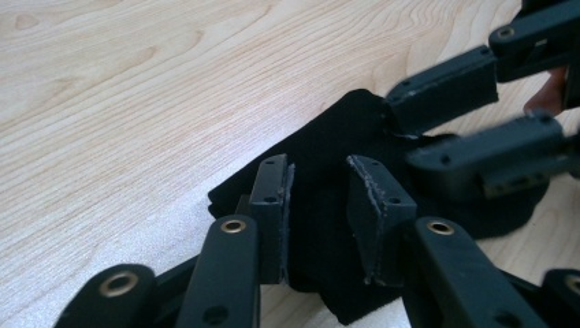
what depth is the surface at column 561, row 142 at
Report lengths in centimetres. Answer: around 7.8 cm
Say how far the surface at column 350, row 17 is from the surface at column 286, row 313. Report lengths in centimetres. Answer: around 22.3 cm
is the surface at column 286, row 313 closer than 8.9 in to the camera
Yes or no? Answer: yes
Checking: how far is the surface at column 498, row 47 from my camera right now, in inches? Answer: around 4.1 in
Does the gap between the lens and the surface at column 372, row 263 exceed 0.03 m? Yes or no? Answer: yes
